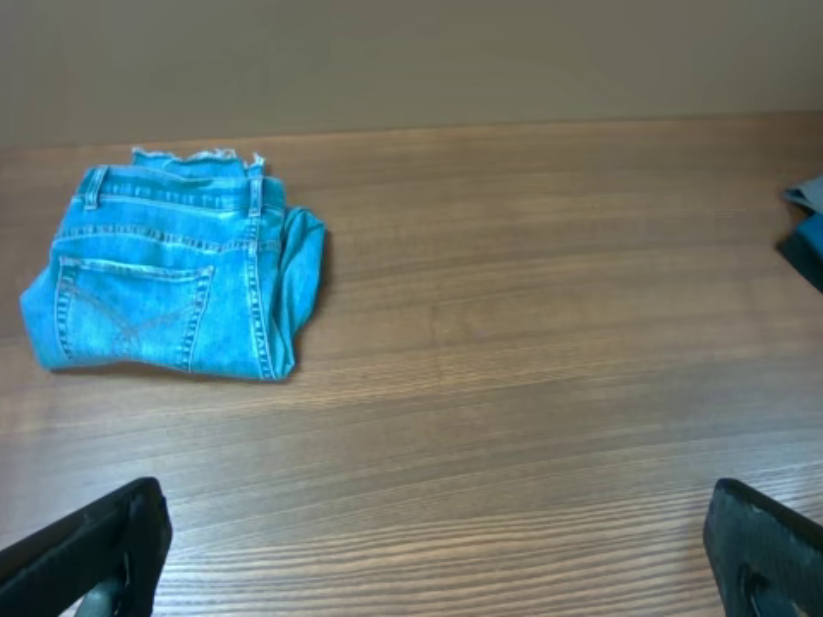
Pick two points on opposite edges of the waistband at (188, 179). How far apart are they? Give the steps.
Physical size ≈ 16.9 cm
Edges: (85, 177), (261, 182)
Size in pixels = √((261 − 85)² + (182 − 177)²) = 176 px
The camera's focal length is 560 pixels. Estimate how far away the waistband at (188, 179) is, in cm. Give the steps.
Depth = focal length × physical size / size in pixels = 560 × 16.9 / 176 = 53.8 cm
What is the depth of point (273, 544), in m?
0.47
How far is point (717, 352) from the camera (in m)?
0.60
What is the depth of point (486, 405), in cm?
54.5
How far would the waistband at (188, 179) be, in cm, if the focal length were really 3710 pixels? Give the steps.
Depth = focal length × physical size / size in pixels = 3710 × 16.9 / 176 = 356.2 cm
